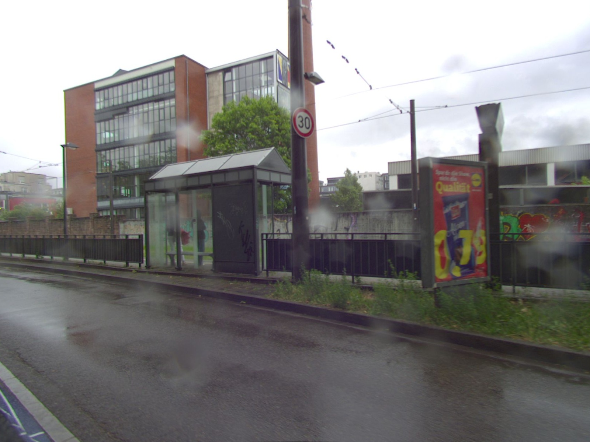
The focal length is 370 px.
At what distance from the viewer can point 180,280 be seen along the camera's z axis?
30.5 feet

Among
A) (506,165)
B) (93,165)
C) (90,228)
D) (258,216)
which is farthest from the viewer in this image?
(93,165)

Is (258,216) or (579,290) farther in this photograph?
(258,216)

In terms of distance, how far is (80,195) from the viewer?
43466 millimetres

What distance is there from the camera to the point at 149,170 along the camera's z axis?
38.5 metres

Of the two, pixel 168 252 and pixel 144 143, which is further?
pixel 144 143

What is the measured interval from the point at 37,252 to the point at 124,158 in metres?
27.0

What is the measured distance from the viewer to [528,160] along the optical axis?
19.6m

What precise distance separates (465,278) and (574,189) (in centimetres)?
1400

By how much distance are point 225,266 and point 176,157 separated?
98.7ft

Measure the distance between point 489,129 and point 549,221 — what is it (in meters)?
10.0

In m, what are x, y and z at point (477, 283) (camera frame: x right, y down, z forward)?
(2.84, 0.94, 5.69)

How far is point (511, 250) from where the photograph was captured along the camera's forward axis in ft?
19.7

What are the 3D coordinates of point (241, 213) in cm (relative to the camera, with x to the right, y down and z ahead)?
(-130, -16, 893)

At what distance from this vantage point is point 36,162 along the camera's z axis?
78.7 ft

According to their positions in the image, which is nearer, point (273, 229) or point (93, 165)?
point (273, 229)

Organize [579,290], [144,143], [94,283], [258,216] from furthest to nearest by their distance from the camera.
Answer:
1. [144,143]
2. [94,283]
3. [258,216]
4. [579,290]

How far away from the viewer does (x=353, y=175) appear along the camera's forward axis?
54007 mm

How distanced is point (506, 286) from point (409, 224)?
32.6 ft

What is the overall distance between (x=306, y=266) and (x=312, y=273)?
0.49 metres

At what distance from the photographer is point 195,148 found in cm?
3763

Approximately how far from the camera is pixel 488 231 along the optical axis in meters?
5.78

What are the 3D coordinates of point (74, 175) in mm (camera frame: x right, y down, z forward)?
(-26145, -5267, 43906)
